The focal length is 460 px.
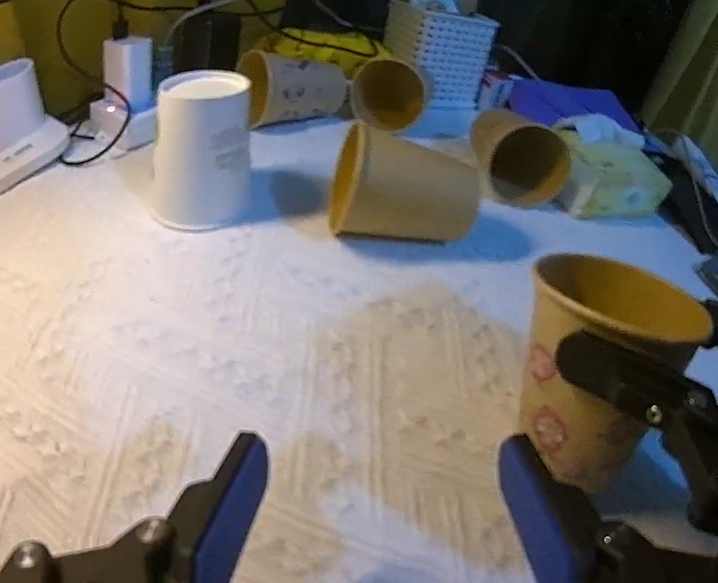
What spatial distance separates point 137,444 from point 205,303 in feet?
0.271

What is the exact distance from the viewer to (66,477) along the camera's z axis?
0.138 m

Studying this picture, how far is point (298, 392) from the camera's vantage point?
191 millimetres

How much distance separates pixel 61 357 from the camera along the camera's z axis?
0.177 meters

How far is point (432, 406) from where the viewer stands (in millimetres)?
197

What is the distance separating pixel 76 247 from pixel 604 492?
313mm

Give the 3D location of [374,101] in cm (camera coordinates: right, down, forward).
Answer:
(1.4, -18.6, 41.5)

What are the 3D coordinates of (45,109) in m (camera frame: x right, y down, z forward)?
(-0.281, -0.169, 0.310)

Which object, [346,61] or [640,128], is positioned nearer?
[346,61]

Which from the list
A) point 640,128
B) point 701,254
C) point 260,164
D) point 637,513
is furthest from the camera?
point 640,128

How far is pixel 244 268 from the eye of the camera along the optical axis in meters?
0.242

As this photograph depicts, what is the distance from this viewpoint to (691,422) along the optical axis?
3.72 inches

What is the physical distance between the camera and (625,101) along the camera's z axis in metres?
0.894

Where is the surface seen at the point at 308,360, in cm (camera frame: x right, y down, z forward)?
(-2.3, 3.1, 20.5)

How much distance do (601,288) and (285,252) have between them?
170 millimetres

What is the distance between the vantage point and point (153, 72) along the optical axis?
0.346 m

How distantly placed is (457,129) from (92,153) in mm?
350

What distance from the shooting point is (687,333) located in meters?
0.147

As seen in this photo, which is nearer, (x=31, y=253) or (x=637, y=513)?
(x=637, y=513)

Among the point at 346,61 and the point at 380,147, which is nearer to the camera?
the point at 380,147

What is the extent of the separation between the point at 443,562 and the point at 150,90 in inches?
15.42

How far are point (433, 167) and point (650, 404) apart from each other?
18.1 centimetres

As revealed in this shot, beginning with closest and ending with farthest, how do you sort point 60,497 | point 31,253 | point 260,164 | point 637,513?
point 60,497
point 637,513
point 31,253
point 260,164
